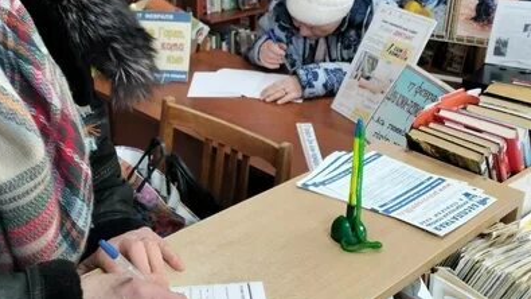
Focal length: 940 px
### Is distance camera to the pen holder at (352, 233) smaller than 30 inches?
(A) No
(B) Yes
A

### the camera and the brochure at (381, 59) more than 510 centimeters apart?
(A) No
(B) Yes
A

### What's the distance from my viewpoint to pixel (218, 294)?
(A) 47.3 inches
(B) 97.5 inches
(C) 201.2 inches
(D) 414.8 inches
A

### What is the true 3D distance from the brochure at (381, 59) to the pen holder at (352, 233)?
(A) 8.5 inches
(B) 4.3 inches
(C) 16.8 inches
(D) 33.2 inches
D

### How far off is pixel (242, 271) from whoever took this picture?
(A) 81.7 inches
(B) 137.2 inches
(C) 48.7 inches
C

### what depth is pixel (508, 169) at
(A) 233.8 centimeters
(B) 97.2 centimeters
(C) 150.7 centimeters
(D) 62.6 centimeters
C

